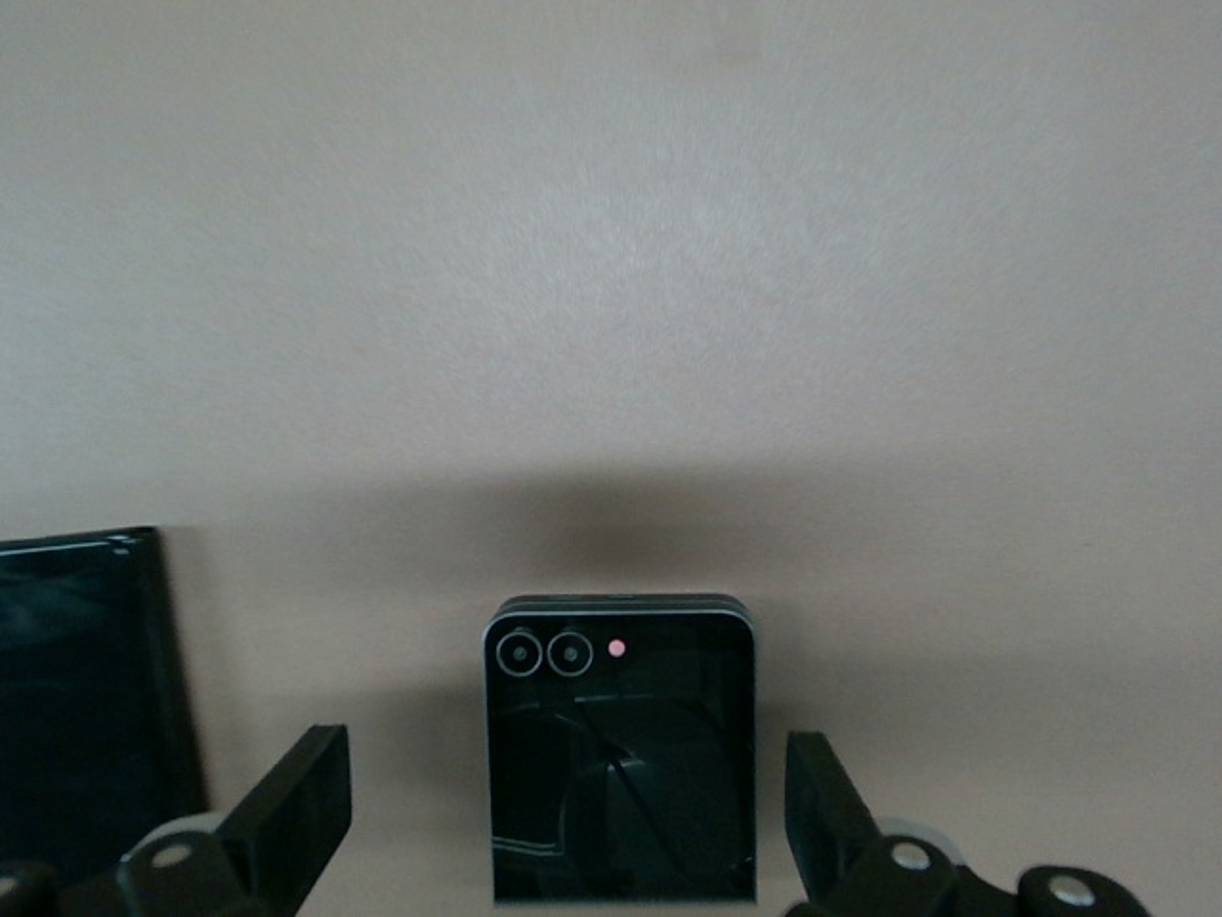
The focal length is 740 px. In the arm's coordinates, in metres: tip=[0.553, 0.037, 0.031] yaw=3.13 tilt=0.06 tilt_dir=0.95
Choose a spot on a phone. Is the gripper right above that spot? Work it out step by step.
Phone: pixel (619, 749)
Where the gripper would land: (576, 715)
Error right in the image ≈ 0.010 m
Error up in the image ≈ -0.009 m
Image right, in the arm's axes = (cos(yaw), sin(yaw)) = (cos(3.13), sin(3.13)) = (-1.000, 0.012)
Image up, in the arm's axes = (-sin(yaw), cos(yaw)) = (-0.012, -1.000)
Move = error right * image right + error up * image up = 0.010 * (-1.000, 0.012) + (-0.009) * (-0.012, -1.000) = (-0.010, 0.009) m
Target = tip + move = (0.553, 0.037) + (-0.010, 0.009) = (0.543, 0.046) m
Distance to move = sqrt((-0.010)^2 + 0.009^2) = 0.013 m
Lined up (within 0.02 m)? 0.013 < 0.02, so yes
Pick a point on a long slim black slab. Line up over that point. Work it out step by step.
Long slim black slab: pixel (86, 698)
Where the gripper would land: (576, 715)
Error right in the image ≈ -0.132 m
Error up in the image ≈ -0.002 m
Image right, in the arm's axes = (cos(yaw), sin(yaw)) = (cos(3.13), sin(3.13)) = (-1.000, 0.012)
Image up, in the arm's axes = (-sin(yaw), cos(yaw)) = (-0.012, -1.000)
Move = error right * image right + error up * image up = -0.132 * (-1.000, 0.012) + (-0.002) * (-0.012, -1.000) = (0.132, 0.000) m
Target = tip + move = (0.553, 0.037) + (0.132, 0.000) = (0.685, 0.037) m
Distance to move = sqrt(0.132^2 + 0.000^2) = 0.132 m
Already lined up (within 0.02 m)? 0.132 >= 0.02, so no
